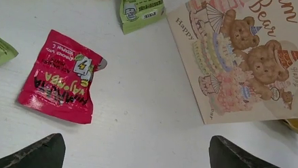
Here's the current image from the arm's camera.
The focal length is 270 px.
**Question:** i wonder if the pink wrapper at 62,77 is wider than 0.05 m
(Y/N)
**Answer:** Y

